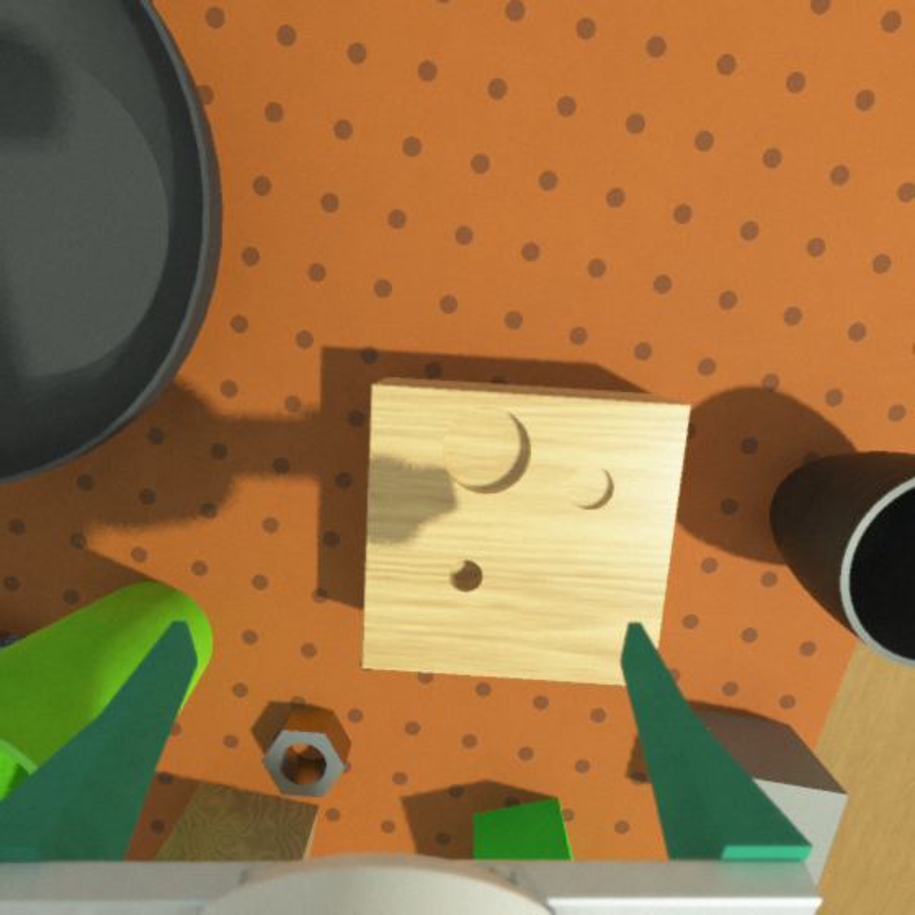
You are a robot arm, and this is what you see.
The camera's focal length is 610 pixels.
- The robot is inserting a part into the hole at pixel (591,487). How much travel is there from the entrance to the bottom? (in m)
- 0.003m
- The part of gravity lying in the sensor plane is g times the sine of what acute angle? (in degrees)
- 11 degrees
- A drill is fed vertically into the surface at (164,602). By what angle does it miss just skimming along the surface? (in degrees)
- 6 degrees
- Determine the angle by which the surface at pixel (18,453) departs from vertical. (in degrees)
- 31 degrees
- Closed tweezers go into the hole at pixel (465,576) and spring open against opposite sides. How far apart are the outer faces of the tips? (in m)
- 0.012m
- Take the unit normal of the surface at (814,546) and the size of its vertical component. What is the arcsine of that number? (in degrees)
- 2 degrees
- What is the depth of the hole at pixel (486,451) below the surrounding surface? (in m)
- 0.006m
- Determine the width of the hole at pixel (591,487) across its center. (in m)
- 0.016m
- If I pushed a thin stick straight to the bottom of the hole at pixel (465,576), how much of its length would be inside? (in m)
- 0.011m
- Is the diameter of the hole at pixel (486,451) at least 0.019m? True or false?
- true
